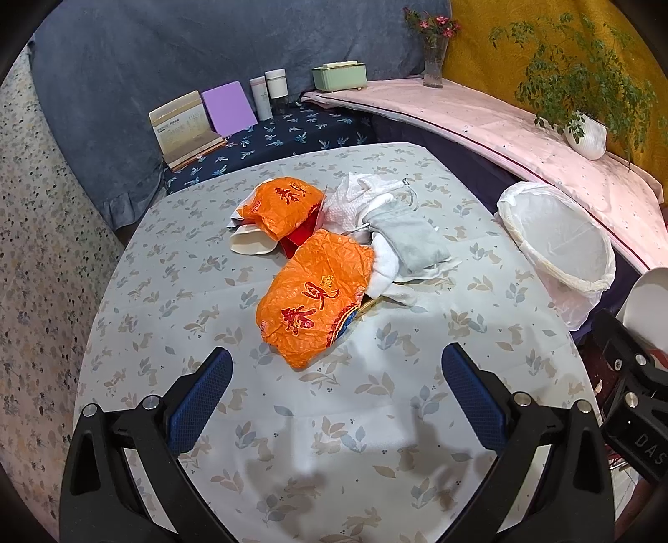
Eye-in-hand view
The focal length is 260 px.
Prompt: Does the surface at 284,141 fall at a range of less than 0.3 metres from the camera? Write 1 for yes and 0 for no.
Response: 0

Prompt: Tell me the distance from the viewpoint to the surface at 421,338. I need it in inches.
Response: The depth is 9.3 inches.

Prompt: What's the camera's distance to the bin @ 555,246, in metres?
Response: 0.402 metres or so.

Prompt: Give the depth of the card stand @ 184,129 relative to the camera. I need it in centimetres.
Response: Roughly 72.4 centimetres.

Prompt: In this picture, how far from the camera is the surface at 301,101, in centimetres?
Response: I'd say 93.9 centimetres.

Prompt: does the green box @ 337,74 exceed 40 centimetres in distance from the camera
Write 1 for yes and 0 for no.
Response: 1

